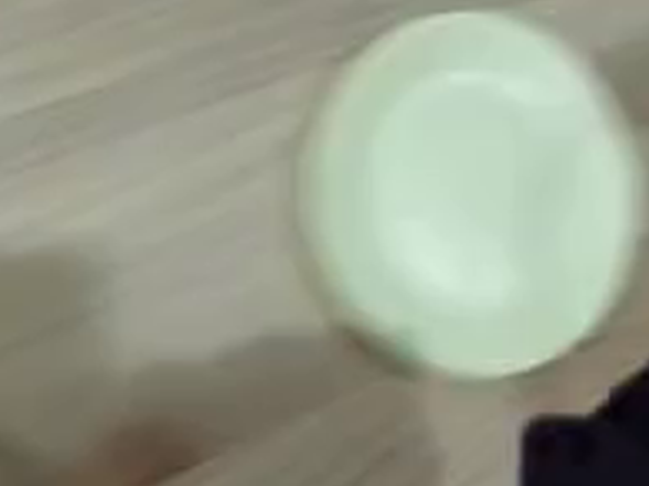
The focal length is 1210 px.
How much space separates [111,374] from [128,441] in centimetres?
1.9

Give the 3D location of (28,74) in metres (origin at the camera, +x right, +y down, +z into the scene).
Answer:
(-0.078, -0.045, 0.341)

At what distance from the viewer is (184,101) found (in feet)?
1.167

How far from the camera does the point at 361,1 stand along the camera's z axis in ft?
1.248

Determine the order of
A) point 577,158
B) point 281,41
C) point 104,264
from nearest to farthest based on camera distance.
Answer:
point 104,264, point 281,41, point 577,158

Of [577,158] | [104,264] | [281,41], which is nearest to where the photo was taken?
[104,264]

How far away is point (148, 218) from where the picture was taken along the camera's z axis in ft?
1.140

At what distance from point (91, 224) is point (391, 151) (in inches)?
3.67

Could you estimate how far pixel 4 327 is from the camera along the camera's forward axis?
1.080ft

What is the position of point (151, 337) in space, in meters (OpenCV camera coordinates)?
(-0.047, 0.026, 0.342)

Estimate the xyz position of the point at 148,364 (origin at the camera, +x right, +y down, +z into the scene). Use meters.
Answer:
(-0.047, 0.034, 0.342)

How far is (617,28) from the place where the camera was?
41.6 cm

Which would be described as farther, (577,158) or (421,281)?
(577,158)

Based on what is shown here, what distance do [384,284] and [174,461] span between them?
0.266 ft

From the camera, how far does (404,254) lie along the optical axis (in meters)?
0.374

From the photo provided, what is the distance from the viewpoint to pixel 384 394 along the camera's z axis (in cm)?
36.6

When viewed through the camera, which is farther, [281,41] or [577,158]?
[577,158]

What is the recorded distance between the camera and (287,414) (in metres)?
0.354

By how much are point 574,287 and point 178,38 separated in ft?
0.482

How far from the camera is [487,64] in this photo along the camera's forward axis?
393mm

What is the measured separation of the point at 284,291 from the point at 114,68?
0.078 metres

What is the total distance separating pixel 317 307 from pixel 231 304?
26 millimetres

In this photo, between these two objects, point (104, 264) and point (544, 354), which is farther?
point (544, 354)
